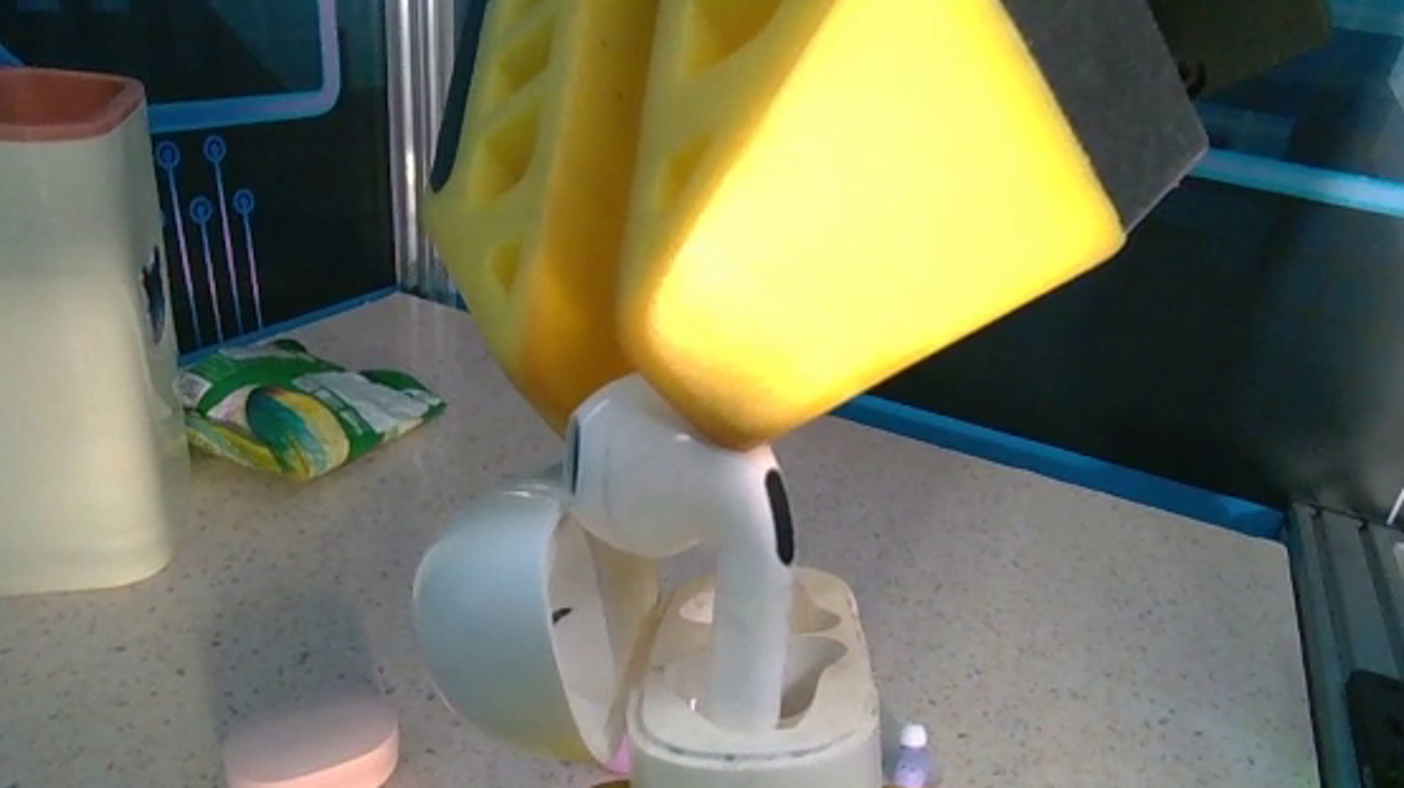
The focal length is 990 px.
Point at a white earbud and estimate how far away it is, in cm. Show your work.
Location: (657, 490)
Opposite edges: (610, 386), (785, 656)
Apparent size = √((785 - 610)² + (656 - 386)²) = 322 px
Physical size ≈ 2.4 cm
Depth = focal length × physical size / apparent size = 990 × 2.4 / 322 = 7.4 cm
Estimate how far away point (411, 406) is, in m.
0.620
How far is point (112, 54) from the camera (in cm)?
59.5
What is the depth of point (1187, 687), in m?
0.478
